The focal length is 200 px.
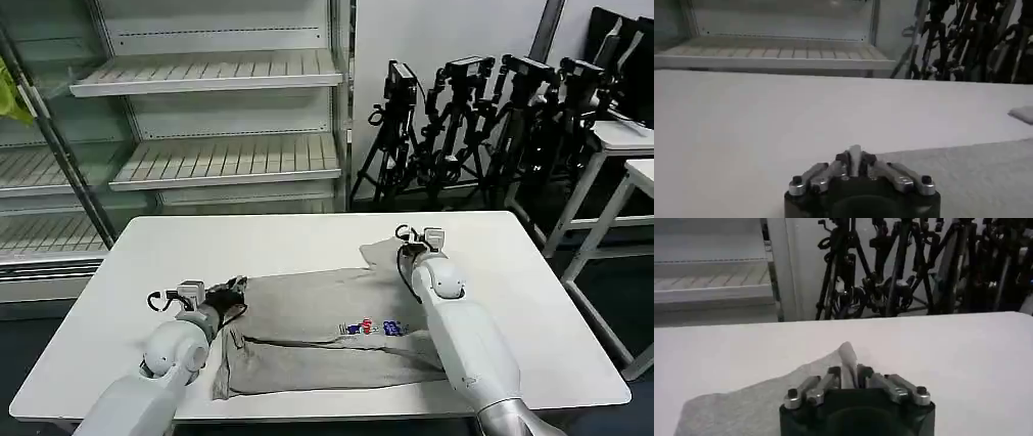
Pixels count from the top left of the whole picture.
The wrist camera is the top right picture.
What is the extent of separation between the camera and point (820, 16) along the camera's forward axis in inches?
40.56

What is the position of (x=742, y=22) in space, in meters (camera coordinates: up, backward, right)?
(0.443, -0.969, -0.510)

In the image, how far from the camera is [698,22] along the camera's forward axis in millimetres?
933

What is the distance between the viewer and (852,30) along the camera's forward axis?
1094 millimetres

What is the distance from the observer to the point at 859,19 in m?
1.071

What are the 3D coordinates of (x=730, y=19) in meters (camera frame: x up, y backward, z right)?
(0.457, -0.960, -0.562)

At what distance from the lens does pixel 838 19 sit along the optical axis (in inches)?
41.51

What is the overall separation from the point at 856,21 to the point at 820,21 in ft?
0.640

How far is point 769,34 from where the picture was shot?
101.4 centimetres

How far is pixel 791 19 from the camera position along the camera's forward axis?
1.011 metres

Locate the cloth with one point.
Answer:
(855, 155)

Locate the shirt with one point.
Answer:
(962, 177)

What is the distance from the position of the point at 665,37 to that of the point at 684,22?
0.594 feet

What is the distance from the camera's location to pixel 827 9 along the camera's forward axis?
3.347 feet
